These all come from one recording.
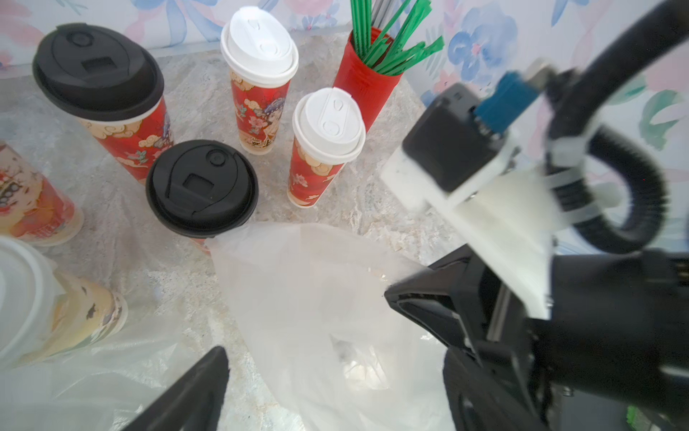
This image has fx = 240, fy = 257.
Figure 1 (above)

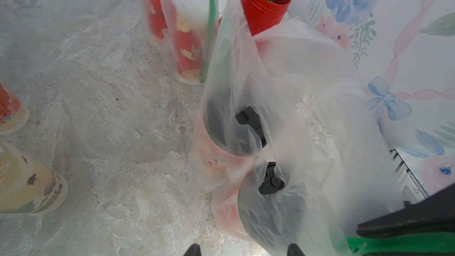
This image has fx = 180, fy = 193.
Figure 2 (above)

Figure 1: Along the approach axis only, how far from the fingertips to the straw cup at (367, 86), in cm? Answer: around 38.7 cm
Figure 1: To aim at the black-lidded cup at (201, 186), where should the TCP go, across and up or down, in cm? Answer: 11.5 cm to the left, then 2.0 cm up
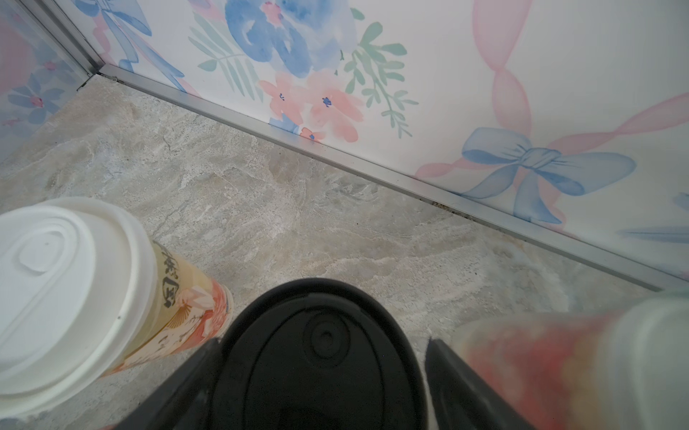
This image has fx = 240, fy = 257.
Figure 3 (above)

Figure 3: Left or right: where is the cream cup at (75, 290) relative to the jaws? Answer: left
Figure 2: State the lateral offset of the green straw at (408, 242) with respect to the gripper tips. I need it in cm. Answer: 8.7 cm to the right
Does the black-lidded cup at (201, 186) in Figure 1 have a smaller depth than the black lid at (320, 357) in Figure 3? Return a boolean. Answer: false
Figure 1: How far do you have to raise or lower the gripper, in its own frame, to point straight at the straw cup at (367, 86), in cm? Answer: 9.1 cm up
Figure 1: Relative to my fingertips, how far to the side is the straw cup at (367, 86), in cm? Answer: 4.7 cm to the right
